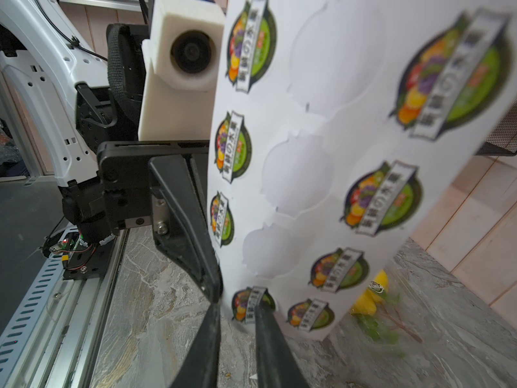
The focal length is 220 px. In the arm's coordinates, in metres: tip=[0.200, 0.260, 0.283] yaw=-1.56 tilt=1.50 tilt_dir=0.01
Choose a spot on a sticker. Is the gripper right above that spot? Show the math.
Sticker: at (251, 43)
Spot straight below the gripper: (241, 315)
Error right in the image ~ -0.005 m, ignoring height (the point only appears right of the landing spot because of the viewpoint)
Error up in the image ~ 0.015 m
Image right, in the arm's axes = (cos(yaw), sin(yaw)) = (cos(-1.56), sin(-1.56)) = (0.011, -1.000)
Image up, in the arm's axes = (-sin(yaw), cos(yaw)) = (1.000, 0.011)
Move = error right * image right + error up * image up = -0.005 * (0.011, -1.000) + 0.015 * (1.000, 0.011) = (0.015, 0.005) m
Goal = tip + move = (0.200, 0.260) + (0.015, 0.005) = (0.215, 0.265) m
Length of the move = sqrt(0.015**2 + 0.005**2) = 0.016 m
Lined up (within 0.02 m)? 0.016 < 0.02, so yes
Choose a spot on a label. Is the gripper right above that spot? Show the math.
Label: at (482, 33)
Spot straight below the gripper: (241, 315)
Error right in the image ~ 0.036 m
Error up in the image ~ -0.008 m, ignoring height (the point only appears above the landing spot because of the viewpoint)
Image right, in the arm's axes = (cos(yaw), sin(yaw)) = (cos(-1.56), sin(-1.56)) = (0.011, -1.000)
Image up, in the arm's axes = (-sin(yaw), cos(yaw)) = (1.000, 0.011)
Move = error right * image right + error up * image up = 0.036 * (0.011, -1.000) + (-0.008) * (1.000, 0.011) = (-0.008, -0.036) m
Goal = tip + move = (0.200, 0.260) + (-0.008, -0.036) = (0.192, 0.224) m
Length of the move = sqrt((-0.008)**2 + (-0.036)**2) = 0.037 m
Lined up (within 0.02 m)? 0.037 >= 0.02, so no
